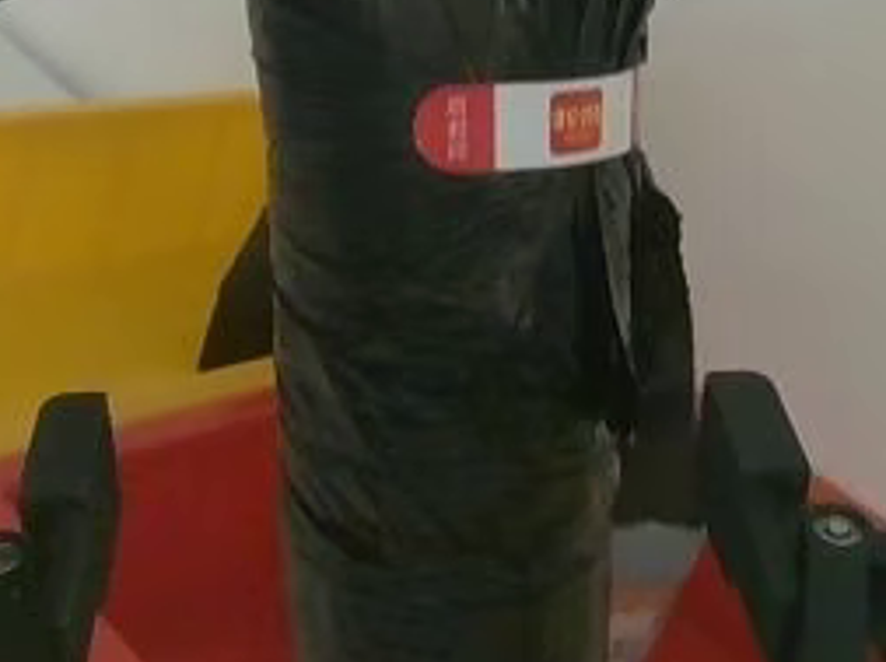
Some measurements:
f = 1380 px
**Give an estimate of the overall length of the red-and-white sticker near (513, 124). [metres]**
0.025 metres.

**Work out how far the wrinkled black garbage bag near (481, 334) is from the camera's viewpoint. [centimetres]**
15.6 centimetres.

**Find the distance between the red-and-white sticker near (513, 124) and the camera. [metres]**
0.148 metres.

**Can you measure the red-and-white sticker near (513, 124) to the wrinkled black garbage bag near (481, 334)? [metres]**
0.025 metres.

